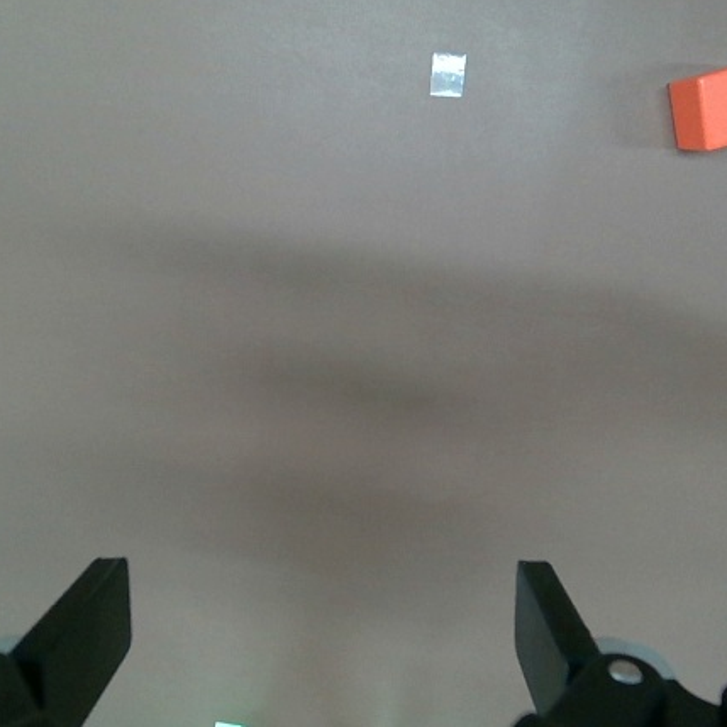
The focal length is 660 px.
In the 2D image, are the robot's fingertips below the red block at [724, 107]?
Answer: Yes.
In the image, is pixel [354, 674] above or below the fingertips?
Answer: Below.
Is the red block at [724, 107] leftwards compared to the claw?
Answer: No.
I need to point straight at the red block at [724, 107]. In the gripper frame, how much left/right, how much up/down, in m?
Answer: Right: 0.254m; up: 0.187m.
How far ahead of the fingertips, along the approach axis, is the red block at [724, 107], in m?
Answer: 0.298m.
